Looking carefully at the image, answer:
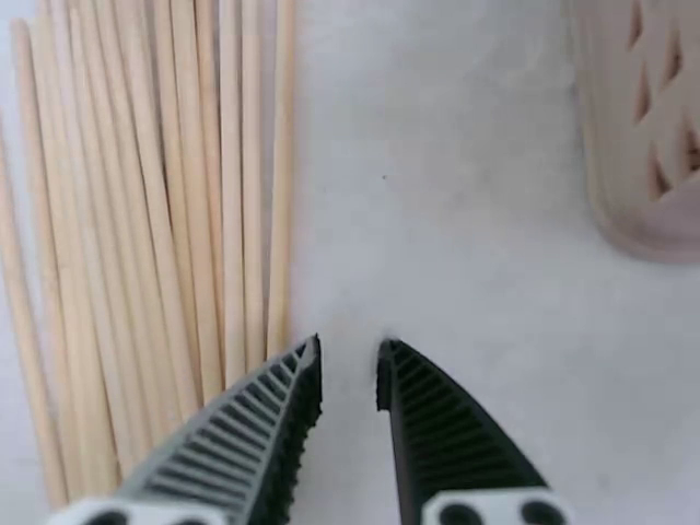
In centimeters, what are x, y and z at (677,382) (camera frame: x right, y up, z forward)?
(8.7, -3.2, 13.1)

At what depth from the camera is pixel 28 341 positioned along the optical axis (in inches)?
6.77

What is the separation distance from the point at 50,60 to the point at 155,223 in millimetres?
77

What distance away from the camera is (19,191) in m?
0.175

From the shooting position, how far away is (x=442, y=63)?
0.154 meters

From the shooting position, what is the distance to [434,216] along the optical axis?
5.93 inches

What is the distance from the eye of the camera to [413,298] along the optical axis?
0.150m

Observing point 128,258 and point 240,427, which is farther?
point 128,258

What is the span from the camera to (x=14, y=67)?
0.183 m

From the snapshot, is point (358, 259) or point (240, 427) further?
point (358, 259)

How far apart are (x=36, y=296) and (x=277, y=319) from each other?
8.9 centimetres

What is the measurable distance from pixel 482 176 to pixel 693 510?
106mm

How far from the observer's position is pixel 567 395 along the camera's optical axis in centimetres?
13.8

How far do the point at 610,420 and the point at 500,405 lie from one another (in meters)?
0.029

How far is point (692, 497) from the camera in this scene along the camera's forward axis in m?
0.129

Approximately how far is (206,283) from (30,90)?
10.1 centimetres

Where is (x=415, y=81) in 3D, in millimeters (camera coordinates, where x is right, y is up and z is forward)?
(21, 57, 156)

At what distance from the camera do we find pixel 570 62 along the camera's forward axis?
145mm

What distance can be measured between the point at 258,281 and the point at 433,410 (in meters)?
0.079

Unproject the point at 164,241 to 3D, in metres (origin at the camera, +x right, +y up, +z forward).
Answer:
(-0.061, 0.007, 0.164)
